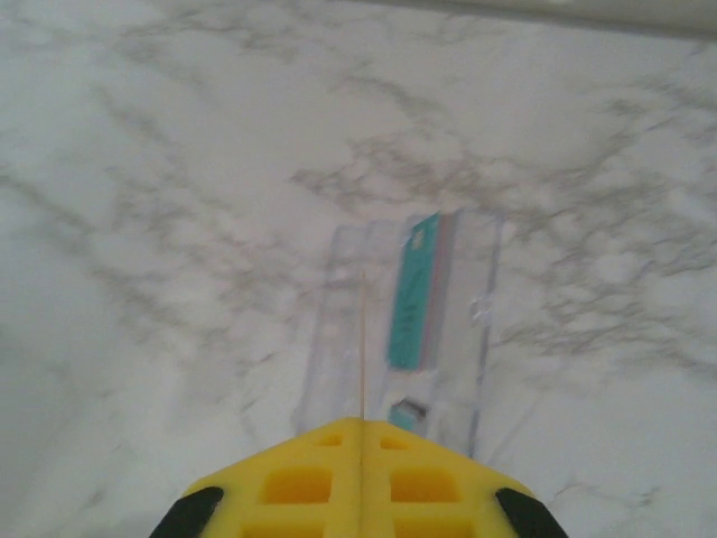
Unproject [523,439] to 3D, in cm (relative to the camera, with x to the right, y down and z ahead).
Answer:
(11.3, 11.4, 29.9)

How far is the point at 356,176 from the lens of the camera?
34.5 centimetres

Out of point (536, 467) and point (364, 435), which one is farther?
point (536, 467)

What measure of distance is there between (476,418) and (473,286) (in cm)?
9.3

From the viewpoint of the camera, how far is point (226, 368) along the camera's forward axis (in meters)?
0.321

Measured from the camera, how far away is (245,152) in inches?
13.97

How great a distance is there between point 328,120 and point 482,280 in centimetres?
17.6

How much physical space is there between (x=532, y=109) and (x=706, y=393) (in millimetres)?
240

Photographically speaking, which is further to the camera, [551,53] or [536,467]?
[551,53]

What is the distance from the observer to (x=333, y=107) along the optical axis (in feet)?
1.176

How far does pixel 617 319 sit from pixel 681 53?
225 millimetres

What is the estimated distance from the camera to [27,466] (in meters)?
0.315

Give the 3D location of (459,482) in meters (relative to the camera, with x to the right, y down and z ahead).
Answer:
(0.015, 0.031, 0.066)

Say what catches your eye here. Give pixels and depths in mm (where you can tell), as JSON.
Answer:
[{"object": "tan-gold credit card", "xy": [361, 349], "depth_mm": 318}, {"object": "clear plastic stand", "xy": [336, 336]}, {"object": "teal credit card", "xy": [416, 294]}]

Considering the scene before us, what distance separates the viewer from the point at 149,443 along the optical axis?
31.3 cm

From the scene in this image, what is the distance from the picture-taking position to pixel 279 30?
37.7 cm

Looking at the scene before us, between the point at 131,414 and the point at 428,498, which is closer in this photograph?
the point at 428,498

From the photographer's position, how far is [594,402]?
301 mm
